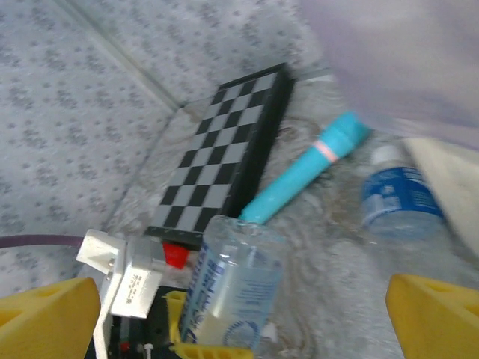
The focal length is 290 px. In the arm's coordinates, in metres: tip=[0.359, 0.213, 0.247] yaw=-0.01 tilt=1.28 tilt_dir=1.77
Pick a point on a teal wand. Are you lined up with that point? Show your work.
Teal wand: at (299, 180)
Spot straight below the gripper: below the image
Gap right in the image ≈ -0.042 m
Gap up in the image ≈ 0.221 m
Image right, in the arm's axes = (cos(yaw), sin(yaw)) = (cos(-0.01), sin(-0.01)) = (1.000, -0.010)
Image up, in the arm's axes = (-sin(yaw), cos(yaw)) = (0.010, 1.000)
Move = gap right · image right + gap up · image up = -0.042 · (1.000, -0.010) + 0.221 · (0.010, 1.000) = (-0.040, 0.221) m
Target = tip + move = (0.359, 0.213) + (-0.040, 0.221) = (0.319, 0.434) m
Length of the move = √((-0.040)² + 0.221²) = 0.225 m
Lined up (within 0.02 m)? 0.225 ≥ 0.02, so no
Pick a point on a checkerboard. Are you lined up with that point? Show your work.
Checkerboard: at (225, 157)
Spot straight below the gripper: below the image
Gap right in the image ≈ -0.151 m
Gap up in the image ≈ 0.322 m
Image right, in the arm's axes = (cos(yaw), sin(yaw)) = (cos(-0.01), sin(-0.01)) = (1.000, -0.010)
Image up, in the arm's axes = (-sin(yaw), cos(yaw)) = (0.010, 1.000)
Move = gap right · image right + gap up · image up = -0.151 · (1.000, -0.010) + 0.322 · (0.010, 1.000) = (-0.148, 0.324) m
Target = tip + move = (0.359, 0.213) + (-0.148, 0.324) = (0.211, 0.537) m
Length of the move = √((-0.148)² + 0.324²) = 0.356 m
Lined up (within 0.02 m)? 0.356 ≥ 0.02, so no
